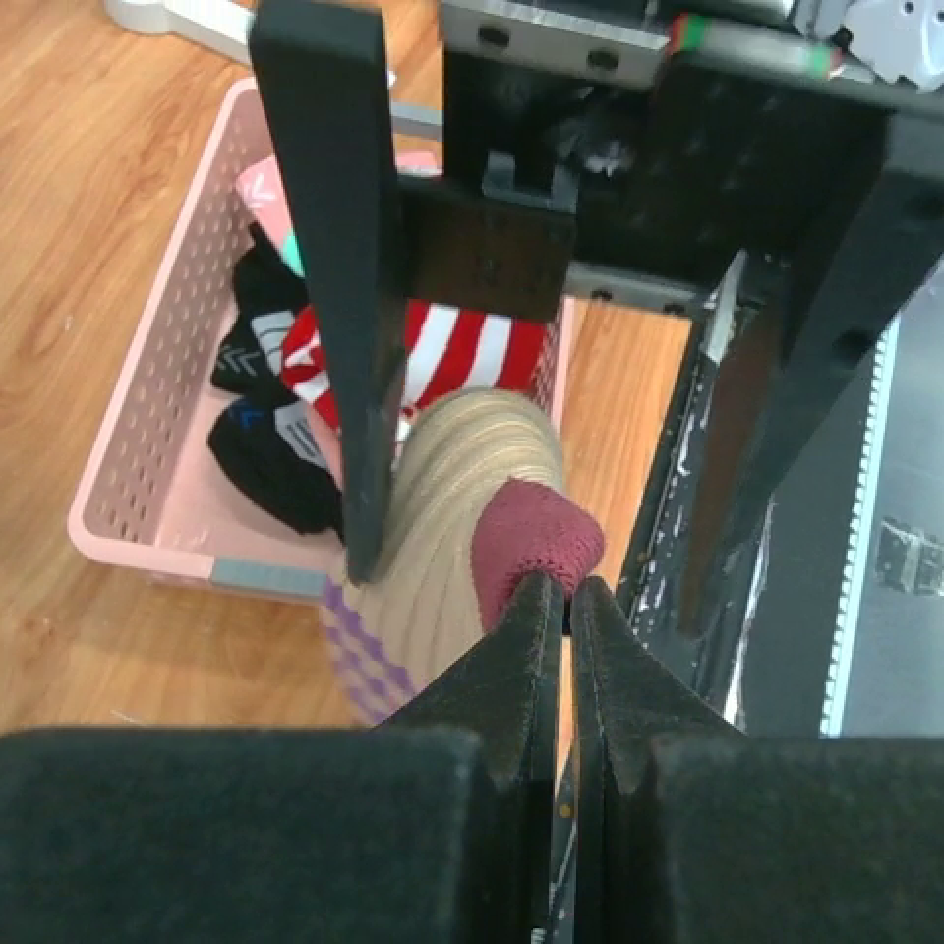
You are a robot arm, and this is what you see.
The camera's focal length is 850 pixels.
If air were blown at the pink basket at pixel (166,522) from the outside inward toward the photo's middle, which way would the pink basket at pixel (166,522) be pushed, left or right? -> Right
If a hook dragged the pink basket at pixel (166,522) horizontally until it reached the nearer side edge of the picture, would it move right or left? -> Left
